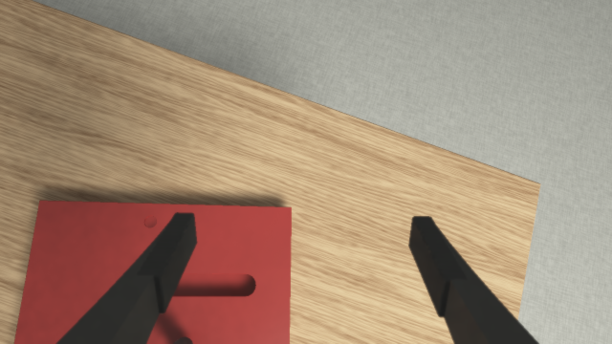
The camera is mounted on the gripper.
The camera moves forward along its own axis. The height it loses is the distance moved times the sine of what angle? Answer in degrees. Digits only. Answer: 74
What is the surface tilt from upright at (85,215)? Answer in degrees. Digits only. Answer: 90
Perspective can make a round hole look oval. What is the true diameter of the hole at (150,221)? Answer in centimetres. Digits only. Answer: 1.1
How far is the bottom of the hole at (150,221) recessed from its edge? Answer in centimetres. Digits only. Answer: 0.3
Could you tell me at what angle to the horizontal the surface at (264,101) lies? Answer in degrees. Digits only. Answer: 0
